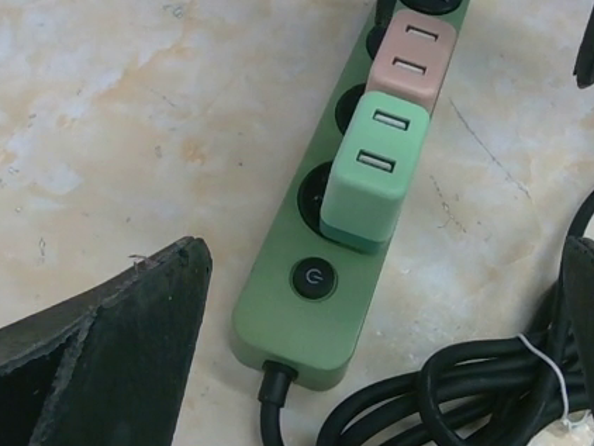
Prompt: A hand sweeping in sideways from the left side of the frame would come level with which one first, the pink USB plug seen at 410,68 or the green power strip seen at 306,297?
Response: the green power strip

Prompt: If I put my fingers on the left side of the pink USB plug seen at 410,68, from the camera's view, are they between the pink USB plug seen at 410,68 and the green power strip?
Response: yes

